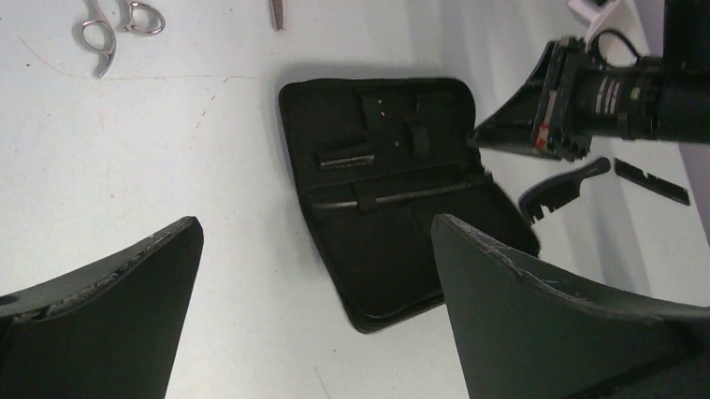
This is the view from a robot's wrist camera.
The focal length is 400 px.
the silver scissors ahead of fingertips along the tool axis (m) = 0.199
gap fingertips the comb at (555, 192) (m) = 0.436
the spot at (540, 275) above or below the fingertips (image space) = below
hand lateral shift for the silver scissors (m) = 0.126 to the left
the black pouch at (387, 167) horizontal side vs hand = right
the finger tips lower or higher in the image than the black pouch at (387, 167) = lower
